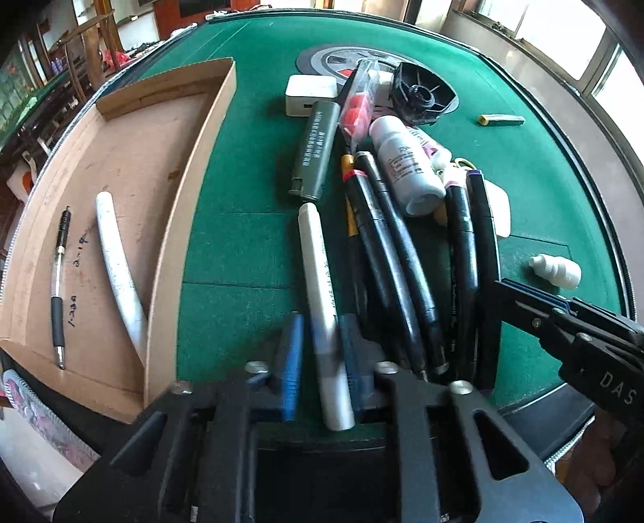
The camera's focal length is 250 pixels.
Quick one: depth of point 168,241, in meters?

~0.101 m.

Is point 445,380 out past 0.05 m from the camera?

Yes.

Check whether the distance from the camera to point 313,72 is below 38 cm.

Yes.

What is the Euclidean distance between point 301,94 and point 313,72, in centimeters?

~9.9 cm.

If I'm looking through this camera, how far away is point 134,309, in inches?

~4.1 in.

